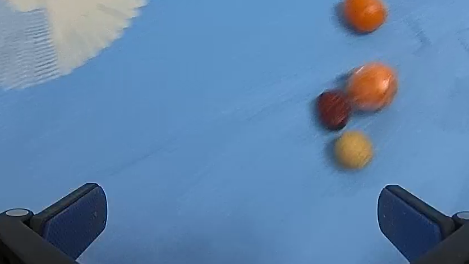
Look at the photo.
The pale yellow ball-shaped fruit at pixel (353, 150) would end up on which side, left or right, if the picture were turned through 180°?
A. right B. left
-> B
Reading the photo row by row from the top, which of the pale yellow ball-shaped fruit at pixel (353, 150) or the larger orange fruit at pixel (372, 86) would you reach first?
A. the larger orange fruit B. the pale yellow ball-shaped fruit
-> A
